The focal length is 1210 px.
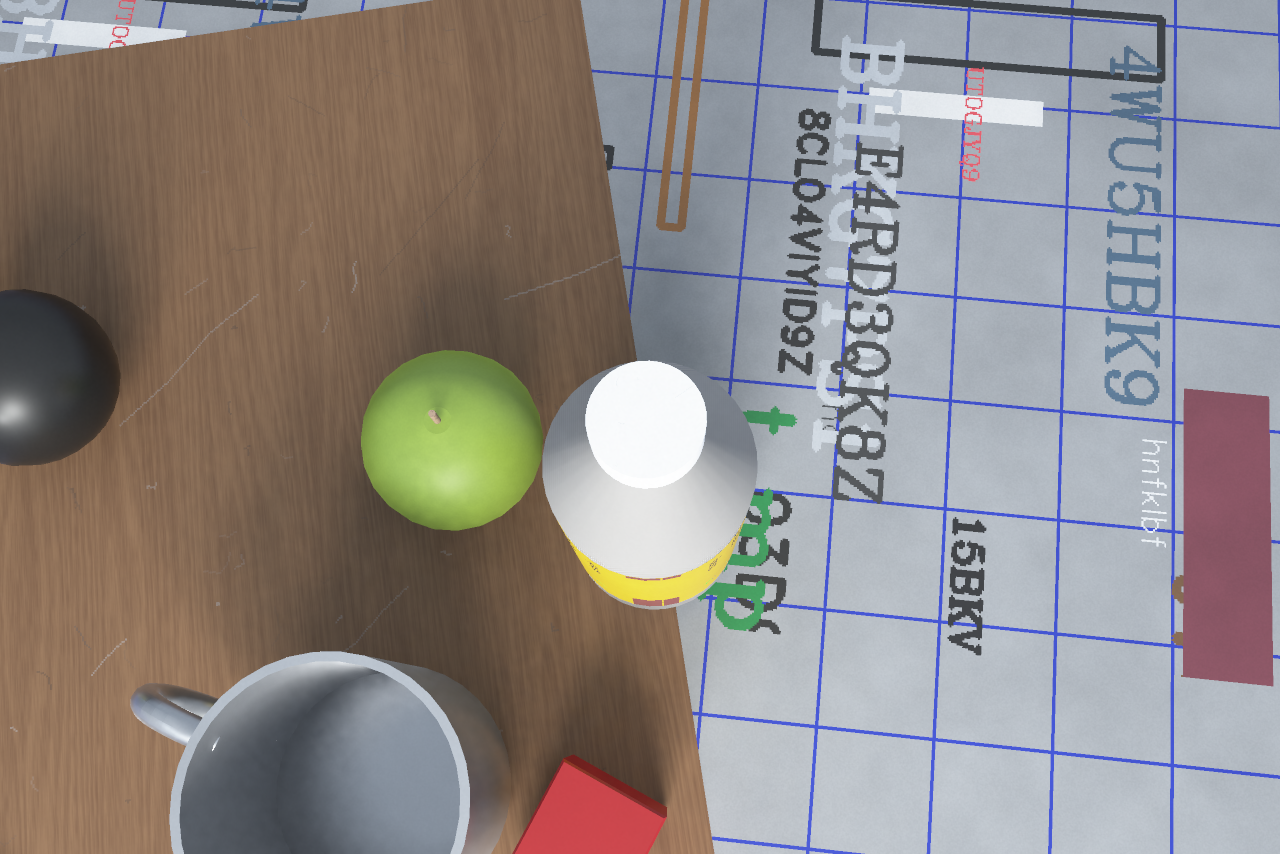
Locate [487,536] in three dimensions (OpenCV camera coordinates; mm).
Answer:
(-60, 43, 473)

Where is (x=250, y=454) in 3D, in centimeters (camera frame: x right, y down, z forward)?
(-15.6, 1.1, 48.3)

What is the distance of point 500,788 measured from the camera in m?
0.424

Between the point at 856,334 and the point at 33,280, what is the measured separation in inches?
13.42

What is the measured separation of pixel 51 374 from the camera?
0.433 metres

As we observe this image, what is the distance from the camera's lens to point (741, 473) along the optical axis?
0.341m

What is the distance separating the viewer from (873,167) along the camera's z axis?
50.6 centimetres

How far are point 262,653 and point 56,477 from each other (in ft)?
0.367

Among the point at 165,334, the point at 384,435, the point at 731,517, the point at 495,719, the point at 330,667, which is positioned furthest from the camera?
the point at 165,334

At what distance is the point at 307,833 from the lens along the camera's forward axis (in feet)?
1.460

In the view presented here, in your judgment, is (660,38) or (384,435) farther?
(660,38)

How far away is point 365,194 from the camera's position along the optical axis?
0.508m

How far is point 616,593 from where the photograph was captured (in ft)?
1.426

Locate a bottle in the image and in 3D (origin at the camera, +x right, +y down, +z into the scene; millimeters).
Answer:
(651, 480), at (3, 13, 298)

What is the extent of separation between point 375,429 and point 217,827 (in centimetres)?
14.0

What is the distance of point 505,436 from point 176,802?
0.512ft

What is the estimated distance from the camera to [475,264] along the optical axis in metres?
0.500

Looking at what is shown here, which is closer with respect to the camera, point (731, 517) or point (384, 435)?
point (731, 517)
